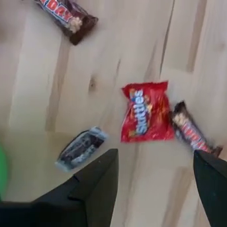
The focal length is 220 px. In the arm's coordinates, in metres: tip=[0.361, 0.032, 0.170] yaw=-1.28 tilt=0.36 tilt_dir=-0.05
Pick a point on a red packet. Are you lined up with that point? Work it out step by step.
Red packet: at (144, 110)
Spot straight below the gripper: (129, 135)
Error right in the image ≈ 0.018 m
Error up in the image ≈ 0.031 m
Image right, in the arm's axes = (cos(yaw), sin(yaw)) = (cos(-1.28), sin(-1.28)) = (0.287, -0.958)
Image up, in the arm's axes = (-sin(yaw), cos(yaw)) = (0.958, 0.287)
Move = error right · image right + error up · image up = 0.018 · (0.287, -0.958) + 0.031 · (0.958, 0.287) = (0.035, -0.008) m
Target = tip + move = (0.361, 0.032) + (0.035, -0.008) = (0.396, 0.024) m
Length of the move = √(0.035² + (-0.008)²) = 0.036 m
Lined up (within 0.02 m)? 0.036 ≥ 0.02, so no
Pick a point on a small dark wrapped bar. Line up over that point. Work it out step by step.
Small dark wrapped bar: at (81, 147)
Spot straight below the gripper: (129, 135)
Error right in the image ≈ -0.059 m
Error up in the image ≈ -0.013 m
Image right, in the arm's axes = (cos(yaw), sin(yaw)) = (cos(-1.28), sin(-1.28)) = (0.287, -0.958)
Image up, in the arm's axes = (-sin(yaw), cos(yaw)) = (0.958, 0.287)
Move = error right · image right + error up · image up = -0.059 · (0.287, -0.958) + (-0.013) · (0.958, 0.287) = (-0.029, 0.053) m
Target = tip + move = (0.361, 0.032) + (-0.029, 0.053) = (0.332, 0.085) m
Length of the move = √((-0.029)² + 0.053²) = 0.060 m
Already lined up (within 0.02 m)? 0.060 ≥ 0.02, so no
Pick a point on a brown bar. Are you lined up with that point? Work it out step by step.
Brown bar: at (192, 132)
Spot straight below the gripper: (129, 135)
Error right in the image ≈ 0.077 m
Error up in the image ≈ 0.004 m
Image right, in the arm's axes = (cos(yaw), sin(yaw)) = (cos(-1.28), sin(-1.28)) = (0.287, -0.958)
Image up, in the arm's axes = (-sin(yaw), cos(yaw)) = (0.958, 0.287)
Move = error right · image right + error up · image up = 0.077 · (0.287, -0.958) + 0.004 · (0.958, 0.287) = (0.026, -0.073) m
Target = tip + move = (0.361, 0.032) + (0.026, -0.073) = (0.387, -0.041) m
Length of the move = √(0.026² + (-0.073)²) = 0.077 m
Lined up (within 0.02 m)? 0.077 ≥ 0.02, so no
